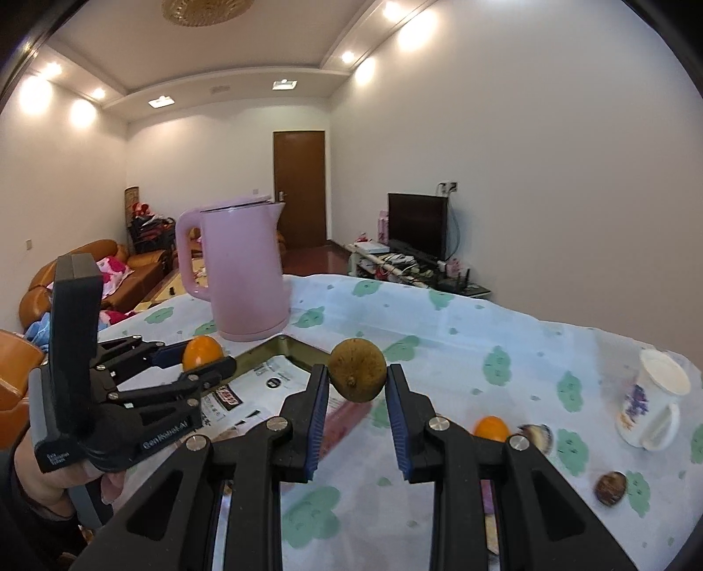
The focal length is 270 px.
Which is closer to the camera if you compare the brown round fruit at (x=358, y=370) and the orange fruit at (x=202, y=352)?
the brown round fruit
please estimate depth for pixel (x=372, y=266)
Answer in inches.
about 90 in
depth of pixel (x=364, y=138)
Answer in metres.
about 2.76 m
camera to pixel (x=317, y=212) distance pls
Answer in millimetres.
about 4338 mm
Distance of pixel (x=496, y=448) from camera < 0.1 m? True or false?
true
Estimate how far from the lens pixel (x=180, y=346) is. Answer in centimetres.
about 19 cm
